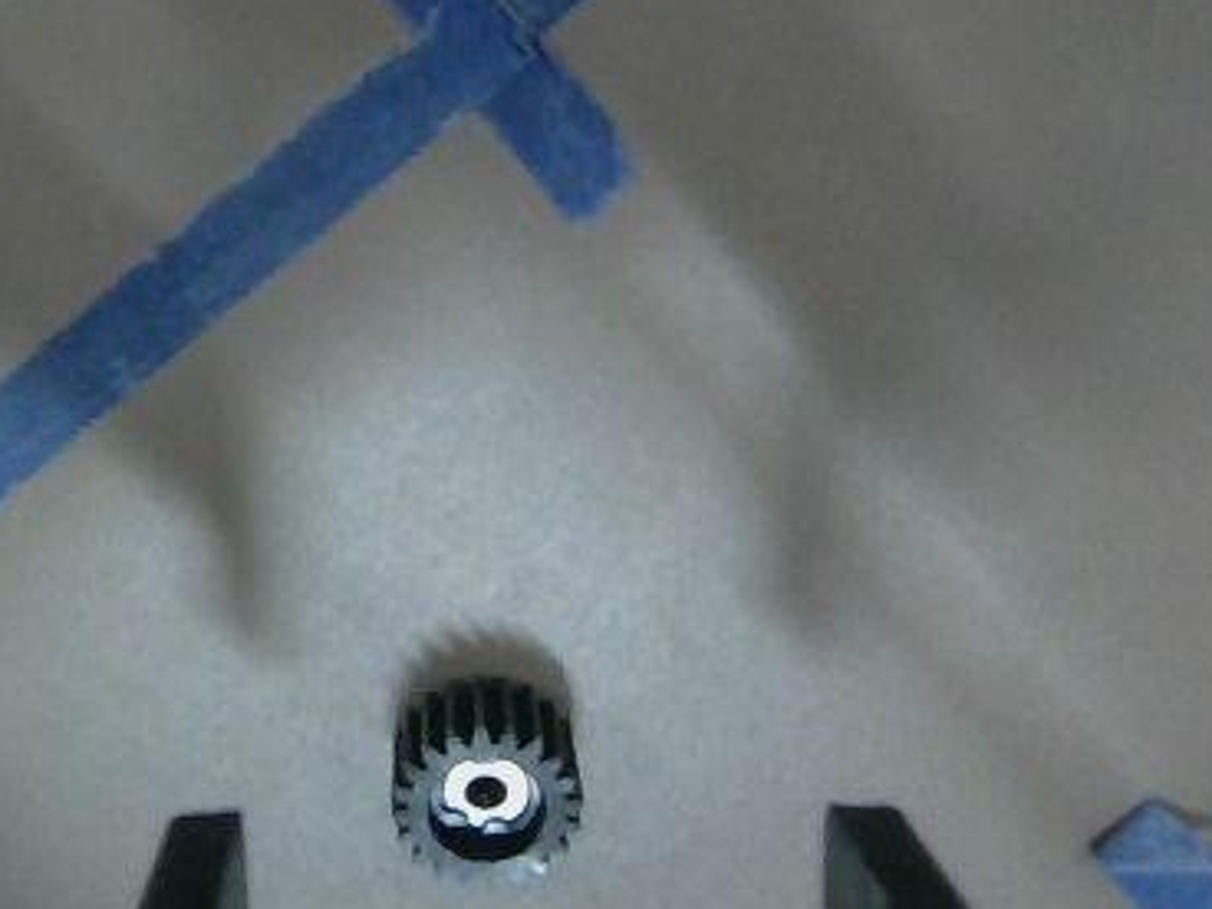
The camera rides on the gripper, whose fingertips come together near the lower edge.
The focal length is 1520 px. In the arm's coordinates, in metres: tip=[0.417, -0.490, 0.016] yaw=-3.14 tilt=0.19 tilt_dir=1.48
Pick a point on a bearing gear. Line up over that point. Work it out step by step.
Bearing gear: at (492, 785)
Going straight down, the gripper lands at: (527, 812)
Error right in the picture ≈ -0.004 m
Error up in the picture ≈ 0.003 m
Picture right, in the arm's axes = (cos(yaw), sin(yaw)) = (cos(-3.14), sin(-3.14)) = (-1.000, -0.002)
Picture up, in the arm's axes = (-sin(yaw), cos(yaw)) = (0.002, -1.000)
Move = error right * picture right + error up * picture up = -0.004 * (-1.000, -0.002) + 0.003 * (0.002, -1.000) = (0.004, -0.003) m
New position = tip + move = (0.417, -0.490) + (0.004, -0.003) = (0.421, -0.493) m
Distance to move = sqrt(0.004^2 + (-0.003)^2) = 0.005 m
Lined up already (within 0.02 m)? 0.005 < 0.02, so yes
